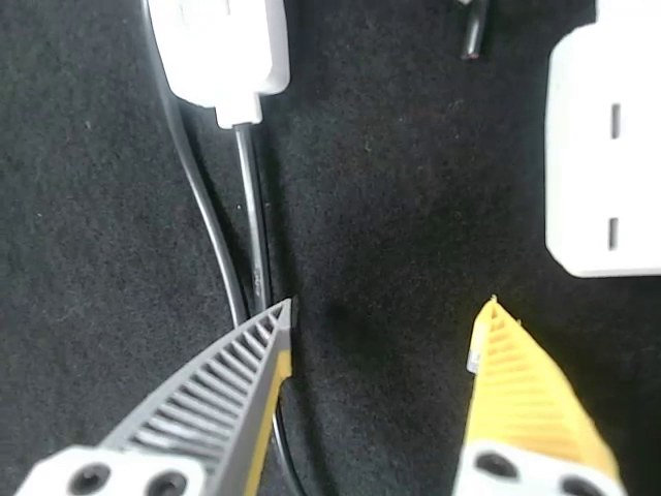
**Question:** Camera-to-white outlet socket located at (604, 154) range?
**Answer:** I'd estimate 95 millimetres.

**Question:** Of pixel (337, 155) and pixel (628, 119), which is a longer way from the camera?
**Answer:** That would be pixel (337, 155).

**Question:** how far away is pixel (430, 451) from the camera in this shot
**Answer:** 126 millimetres.

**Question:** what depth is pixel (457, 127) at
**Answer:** Looks like 115 millimetres.

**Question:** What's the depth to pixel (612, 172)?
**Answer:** Its depth is about 95 millimetres.

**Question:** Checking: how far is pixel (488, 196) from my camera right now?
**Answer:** Pixel (488, 196) sits about 115 millimetres away.

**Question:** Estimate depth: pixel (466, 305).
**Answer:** About 119 millimetres from the camera.

